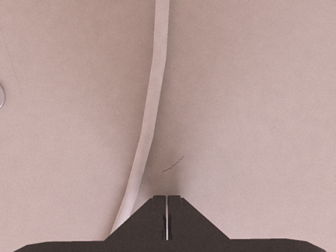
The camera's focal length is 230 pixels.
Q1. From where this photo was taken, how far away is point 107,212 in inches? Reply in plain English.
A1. It's about 5.3 in away.

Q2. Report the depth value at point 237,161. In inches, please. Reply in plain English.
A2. The camera is 5.1 in from point 237,161.

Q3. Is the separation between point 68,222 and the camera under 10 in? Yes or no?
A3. Yes.

